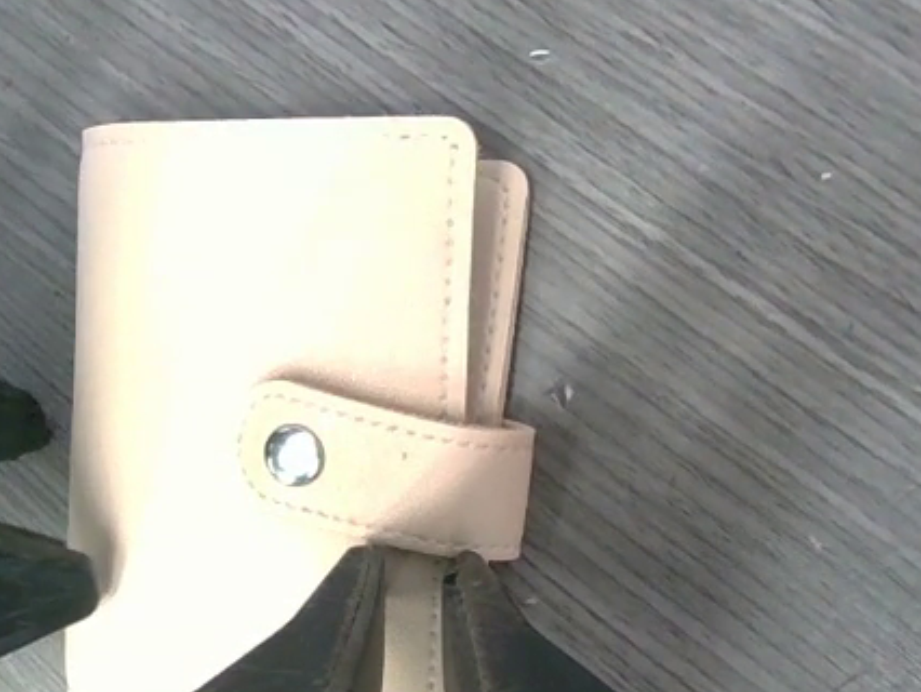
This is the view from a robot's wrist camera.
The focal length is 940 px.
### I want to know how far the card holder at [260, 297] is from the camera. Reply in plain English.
The card holder at [260, 297] is at a depth of 15.7cm.

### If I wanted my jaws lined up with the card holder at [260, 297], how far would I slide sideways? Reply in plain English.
The lateral offset of the card holder at [260, 297] from the gripper fingertips is 2.5cm left.

